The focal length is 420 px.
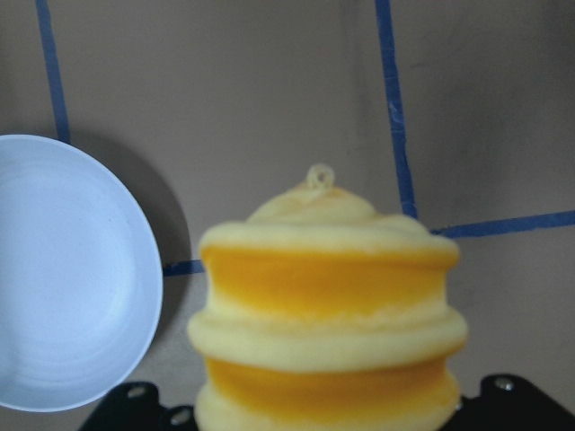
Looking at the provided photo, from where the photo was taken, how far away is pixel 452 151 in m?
0.293

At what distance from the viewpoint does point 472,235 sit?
0.978 ft

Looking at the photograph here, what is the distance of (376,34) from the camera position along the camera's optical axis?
0.289 m

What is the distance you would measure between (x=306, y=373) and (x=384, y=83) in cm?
24.2

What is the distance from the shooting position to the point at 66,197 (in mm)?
315

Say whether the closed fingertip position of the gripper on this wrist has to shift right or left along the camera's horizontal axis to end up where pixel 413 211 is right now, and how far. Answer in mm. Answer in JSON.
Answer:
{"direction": "right", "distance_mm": 77}

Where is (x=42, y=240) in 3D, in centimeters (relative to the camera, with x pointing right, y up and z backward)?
(-18.9, -1.9, -32.0)

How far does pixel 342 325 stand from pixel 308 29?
0.247m

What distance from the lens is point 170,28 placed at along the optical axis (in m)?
0.298

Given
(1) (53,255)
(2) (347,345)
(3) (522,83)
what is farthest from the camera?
(1) (53,255)

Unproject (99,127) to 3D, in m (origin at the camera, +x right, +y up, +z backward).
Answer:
(-0.141, 0.066, -0.309)

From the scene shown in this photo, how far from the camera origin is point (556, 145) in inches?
11.35

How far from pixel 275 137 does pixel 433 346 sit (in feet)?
0.567

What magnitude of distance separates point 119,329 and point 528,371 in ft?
1.012

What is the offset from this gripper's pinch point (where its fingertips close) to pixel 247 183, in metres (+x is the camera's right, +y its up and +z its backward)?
(-0.042, 0.081, -0.145)

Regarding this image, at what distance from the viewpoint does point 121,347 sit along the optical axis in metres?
0.321

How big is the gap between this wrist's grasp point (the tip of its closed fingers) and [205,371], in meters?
0.190

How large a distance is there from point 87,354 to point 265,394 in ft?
0.933

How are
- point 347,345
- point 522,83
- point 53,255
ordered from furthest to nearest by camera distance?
point 53,255 → point 522,83 → point 347,345

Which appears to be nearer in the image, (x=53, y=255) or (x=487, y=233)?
(x=487, y=233)

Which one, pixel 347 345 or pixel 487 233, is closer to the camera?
pixel 347 345

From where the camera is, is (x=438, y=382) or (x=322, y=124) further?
(x=322, y=124)

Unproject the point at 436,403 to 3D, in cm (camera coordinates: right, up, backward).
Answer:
(3.7, -4.8, -10.6)

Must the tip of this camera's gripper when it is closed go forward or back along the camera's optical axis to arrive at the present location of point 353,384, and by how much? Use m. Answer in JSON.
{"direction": "back", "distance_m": 0.063}

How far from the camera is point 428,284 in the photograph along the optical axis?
8.99 inches

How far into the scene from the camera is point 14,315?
32.8 centimetres

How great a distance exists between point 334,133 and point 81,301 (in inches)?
9.13
